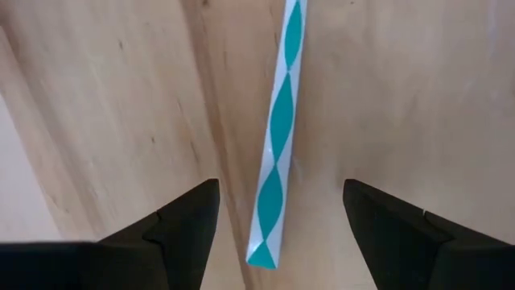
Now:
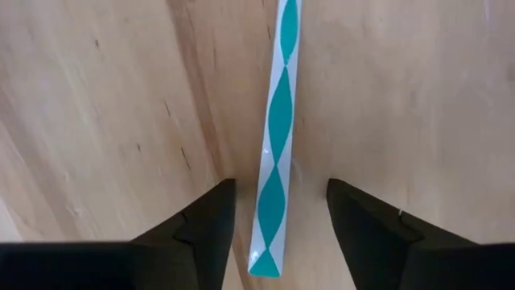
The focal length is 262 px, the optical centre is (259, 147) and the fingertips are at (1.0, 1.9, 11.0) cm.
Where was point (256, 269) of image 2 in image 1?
[253, 259]
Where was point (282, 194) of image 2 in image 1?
[280, 190]
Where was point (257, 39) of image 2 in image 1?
[264, 46]
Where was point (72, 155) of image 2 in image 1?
[96, 144]
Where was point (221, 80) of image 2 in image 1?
[230, 82]
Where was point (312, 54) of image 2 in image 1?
[315, 59]
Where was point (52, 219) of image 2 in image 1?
[76, 199]
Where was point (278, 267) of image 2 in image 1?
[274, 259]
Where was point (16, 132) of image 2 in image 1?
[51, 121]
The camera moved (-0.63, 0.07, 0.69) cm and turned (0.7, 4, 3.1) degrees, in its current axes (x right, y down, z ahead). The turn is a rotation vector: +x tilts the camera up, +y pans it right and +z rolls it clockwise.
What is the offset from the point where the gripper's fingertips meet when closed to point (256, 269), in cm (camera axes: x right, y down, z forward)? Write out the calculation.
In image 1: (253, 259)
Lens distortion: small
Without the rotation = (253, 259) rotated by (-0.7, -4, -3.1) degrees = (241, 264)
Disparity in x = 241 - 256 = -15 px
Pixels from centre = 241 - 259 = -18 px
Depth = (focal length × move right - pixels from centre × move ahead) / disparity = (262 × (-0.63) - (-18) × 0.69) / (-15) = (-165.06 - (-12.42)) / (-15) = -152.64 / (-15) = 10.2 cm
Right of the camera = (x - centre x) × depth / focal length = (256 - 259) × 10.2 / 262 = -0.1 cm
Down from the camera = (y - centre y) × depth / focal length = (269 - 147) × 10.2 / 262 = 4.7 cm
Offset = (right, down, depth) - fingertips = (-0.1, 4.7, 10.2) - (1.0, 1.9, 11.0) = (-1.1, 2.8, -0.8) cm
Between the fingers? no
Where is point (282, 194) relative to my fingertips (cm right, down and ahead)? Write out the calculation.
In image 1: (280, 190)
Lens distortion: small
Without the rotation = (280, 190) rotated by (-0.7, -4, -3.1) degrees = (264, 192)
Disparity in x = 264 - 282 = -18 px
Pixels from centre = 264 - 259 = 5 px
Depth = (focal length × move right - pixels from centre × move ahead) / disparity = (262 × (-0.63) - 5 × 0.69) / (-18) = (-165.06 - 3.45) / (-18) = -168.51 / (-18) = 9.4 cm
Right of the camera = (x - centre x) × depth / focal length = (282 - 259) × 9.4 / 262 = 0.8 cm
Down from the camera = (y - centre y) × depth / focal length = (194 - 147) × 9.4 / 262 = 1.7 cm
Offset = (right, down, depth) - fingertips = (0.8, 1.7, 9.4) - (1.0, 1.9, 11.0) = (-0.2, -0.2, -1.6) cm
Between the fingers? yes
